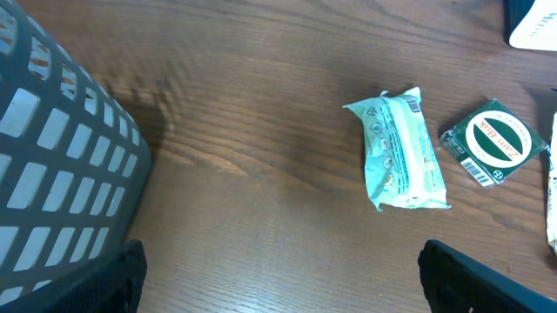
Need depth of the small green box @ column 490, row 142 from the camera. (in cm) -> roughly 26.0 cm
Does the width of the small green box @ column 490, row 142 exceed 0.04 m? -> yep
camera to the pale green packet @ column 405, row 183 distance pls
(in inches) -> roughly 9.7 in
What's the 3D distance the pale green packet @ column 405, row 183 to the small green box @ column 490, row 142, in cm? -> roughly 9.5 cm
